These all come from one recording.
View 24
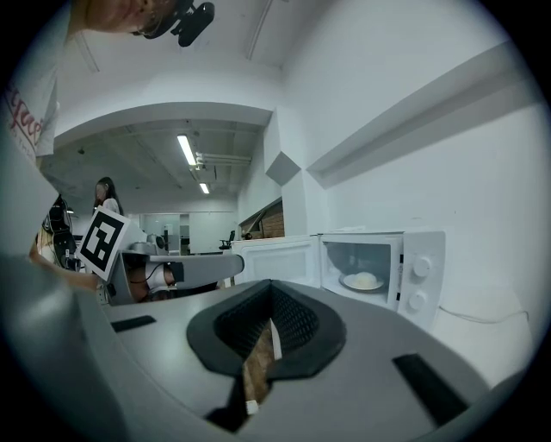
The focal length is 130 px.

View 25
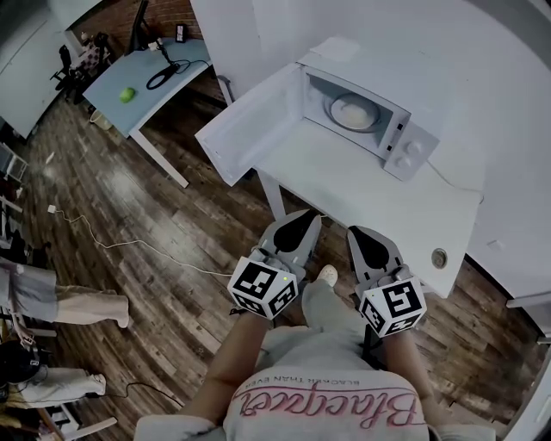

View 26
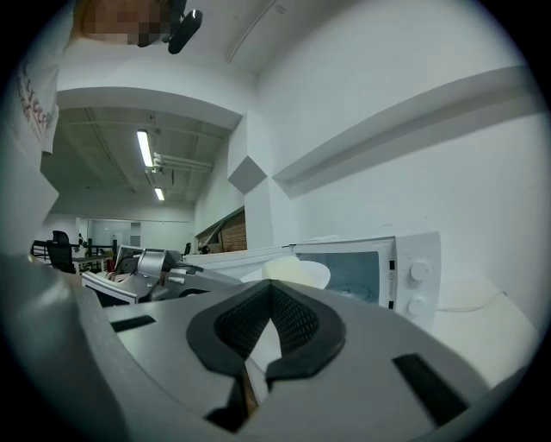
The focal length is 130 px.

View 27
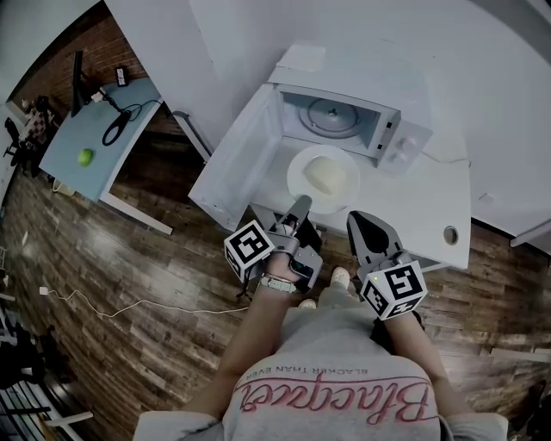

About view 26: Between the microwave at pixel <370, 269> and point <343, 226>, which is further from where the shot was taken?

point <343, 226>

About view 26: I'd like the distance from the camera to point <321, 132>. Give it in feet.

1.9

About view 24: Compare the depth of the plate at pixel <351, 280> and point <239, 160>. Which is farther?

point <239, 160>

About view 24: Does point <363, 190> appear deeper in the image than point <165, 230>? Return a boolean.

False

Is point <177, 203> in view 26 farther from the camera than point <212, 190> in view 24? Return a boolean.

False

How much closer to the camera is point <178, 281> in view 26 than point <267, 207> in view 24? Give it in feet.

6.7

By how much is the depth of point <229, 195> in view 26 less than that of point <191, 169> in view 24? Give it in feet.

4.9

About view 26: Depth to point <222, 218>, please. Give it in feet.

6.6

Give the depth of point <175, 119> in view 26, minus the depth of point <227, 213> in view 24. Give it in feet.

-11.6

